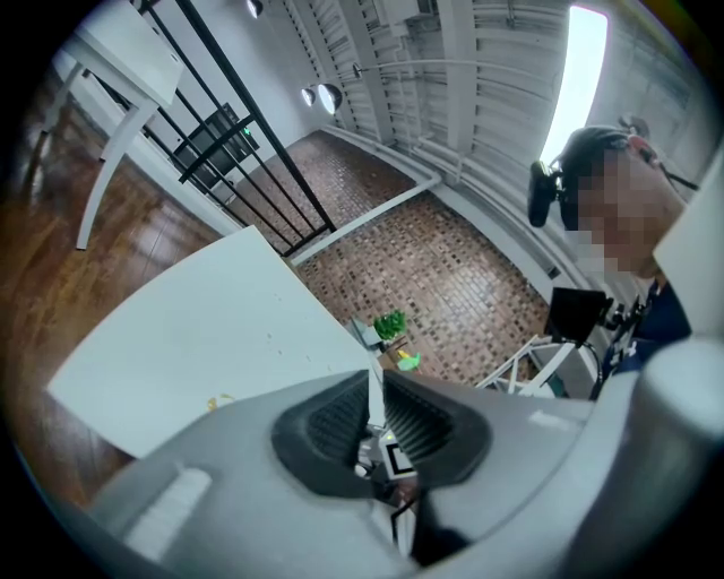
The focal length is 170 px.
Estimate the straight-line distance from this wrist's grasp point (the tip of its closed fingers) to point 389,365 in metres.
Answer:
0.957

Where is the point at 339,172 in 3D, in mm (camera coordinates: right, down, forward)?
(-540, -2057, 2786)

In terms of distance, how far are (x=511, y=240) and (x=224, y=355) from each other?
2294mm

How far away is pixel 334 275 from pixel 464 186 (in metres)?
2.144

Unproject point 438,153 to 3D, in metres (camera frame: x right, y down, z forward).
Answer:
(0.930, -1.769, 1.873)

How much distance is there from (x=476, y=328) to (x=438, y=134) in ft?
8.243

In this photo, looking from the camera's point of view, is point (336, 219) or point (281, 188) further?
point (336, 219)

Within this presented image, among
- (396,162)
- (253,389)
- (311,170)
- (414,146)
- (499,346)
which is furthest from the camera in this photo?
(311,170)

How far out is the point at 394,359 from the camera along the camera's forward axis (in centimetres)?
105.3

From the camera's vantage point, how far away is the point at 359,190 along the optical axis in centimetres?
242.2

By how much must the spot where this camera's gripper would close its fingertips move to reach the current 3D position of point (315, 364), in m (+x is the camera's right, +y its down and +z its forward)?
(-0.141, 0.145, 0.275)

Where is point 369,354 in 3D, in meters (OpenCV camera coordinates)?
(0.000, 0.411, 0.946)

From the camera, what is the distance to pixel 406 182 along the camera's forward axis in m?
2.250

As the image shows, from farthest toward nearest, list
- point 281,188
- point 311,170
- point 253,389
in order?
point 311,170 → point 281,188 → point 253,389

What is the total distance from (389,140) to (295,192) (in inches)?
82.55

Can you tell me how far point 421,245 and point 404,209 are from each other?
0.599 metres

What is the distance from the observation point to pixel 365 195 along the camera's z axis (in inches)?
91.92

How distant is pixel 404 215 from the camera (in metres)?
2.010

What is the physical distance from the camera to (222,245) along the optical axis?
0.292 m

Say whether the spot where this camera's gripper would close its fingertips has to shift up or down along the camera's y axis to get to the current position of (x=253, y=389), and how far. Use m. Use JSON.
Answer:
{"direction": "down", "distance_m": 0.099}

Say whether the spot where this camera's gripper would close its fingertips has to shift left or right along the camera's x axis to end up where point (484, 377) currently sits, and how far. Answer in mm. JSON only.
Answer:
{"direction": "right", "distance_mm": 965}

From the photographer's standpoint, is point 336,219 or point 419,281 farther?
point 336,219

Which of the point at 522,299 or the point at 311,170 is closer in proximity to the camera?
the point at 522,299

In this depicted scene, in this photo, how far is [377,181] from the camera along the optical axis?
7.913ft

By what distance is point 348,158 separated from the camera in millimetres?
2932

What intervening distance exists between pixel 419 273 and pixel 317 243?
121.9 centimetres

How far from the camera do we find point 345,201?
2390mm
